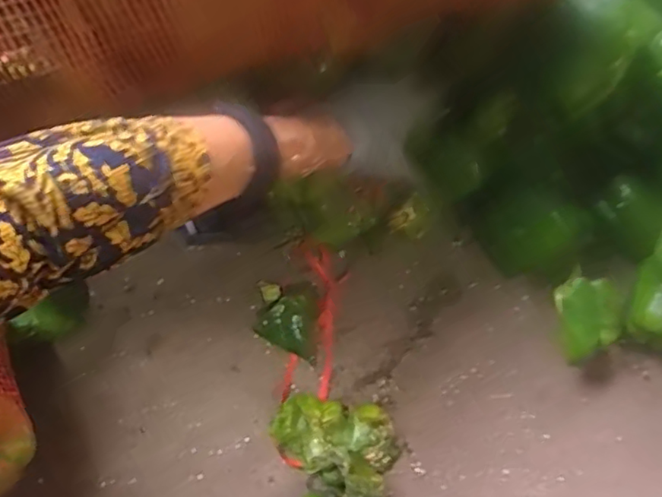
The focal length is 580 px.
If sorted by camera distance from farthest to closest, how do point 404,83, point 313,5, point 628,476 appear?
point 628,476 → point 404,83 → point 313,5

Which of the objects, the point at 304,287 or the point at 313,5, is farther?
the point at 304,287

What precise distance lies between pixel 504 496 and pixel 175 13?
530mm

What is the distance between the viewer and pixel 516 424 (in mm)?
601

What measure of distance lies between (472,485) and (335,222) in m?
0.306

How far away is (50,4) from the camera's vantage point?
13.63 inches

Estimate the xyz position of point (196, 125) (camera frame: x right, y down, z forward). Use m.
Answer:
(-0.076, -0.069, 0.337)

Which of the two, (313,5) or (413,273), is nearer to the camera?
(313,5)

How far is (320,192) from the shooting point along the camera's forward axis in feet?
1.856

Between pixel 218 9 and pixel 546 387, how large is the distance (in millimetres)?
483

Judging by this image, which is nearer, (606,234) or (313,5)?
(313,5)

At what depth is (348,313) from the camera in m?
0.626

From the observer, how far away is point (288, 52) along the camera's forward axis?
16.13 inches

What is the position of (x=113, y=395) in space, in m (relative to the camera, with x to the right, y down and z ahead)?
(-0.231, 0.157, 0.612)

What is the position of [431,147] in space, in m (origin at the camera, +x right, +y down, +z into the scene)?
(0.100, -0.100, 0.588)

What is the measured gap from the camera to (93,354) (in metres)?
0.621

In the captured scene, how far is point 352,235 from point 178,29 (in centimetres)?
30.2

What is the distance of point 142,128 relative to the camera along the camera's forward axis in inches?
11.53

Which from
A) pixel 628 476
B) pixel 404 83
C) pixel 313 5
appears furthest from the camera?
pixel 628 476

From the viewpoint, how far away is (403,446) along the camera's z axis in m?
0.593

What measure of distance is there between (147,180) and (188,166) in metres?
0.029

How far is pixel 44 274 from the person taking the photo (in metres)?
0.249

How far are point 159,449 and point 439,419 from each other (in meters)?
0.296
